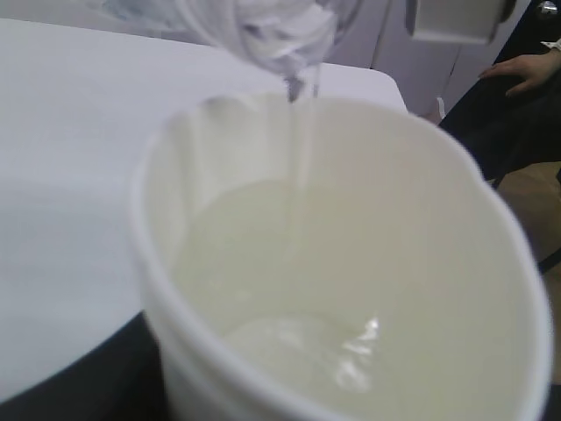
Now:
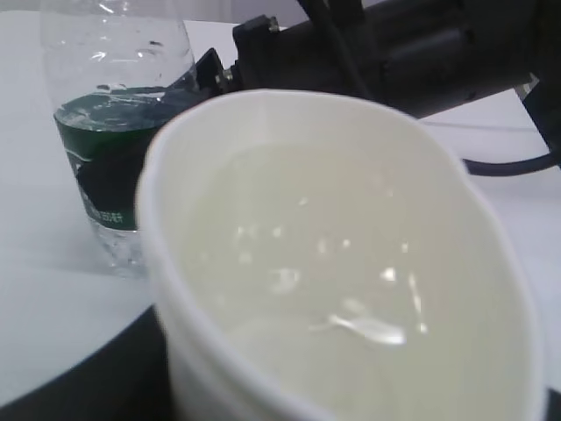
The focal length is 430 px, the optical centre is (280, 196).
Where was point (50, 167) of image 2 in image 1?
out of view
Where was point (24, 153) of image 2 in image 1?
out of view
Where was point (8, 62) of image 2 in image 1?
out of view
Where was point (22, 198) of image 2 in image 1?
out of view
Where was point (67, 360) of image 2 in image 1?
out of view
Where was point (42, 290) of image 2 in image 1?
out of view
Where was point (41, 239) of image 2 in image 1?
out of view
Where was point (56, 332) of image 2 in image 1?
out of view
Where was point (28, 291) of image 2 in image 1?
out of view
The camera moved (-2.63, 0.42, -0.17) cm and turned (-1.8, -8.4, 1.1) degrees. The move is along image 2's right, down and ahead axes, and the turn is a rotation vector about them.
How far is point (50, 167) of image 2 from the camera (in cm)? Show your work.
In image 1: out of view, so can't triangulate
Depth ≈ 30.5 cm
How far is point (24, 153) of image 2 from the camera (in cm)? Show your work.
In image 1: out of view, so can't triangulate
Depth ≈ 31.7 cm
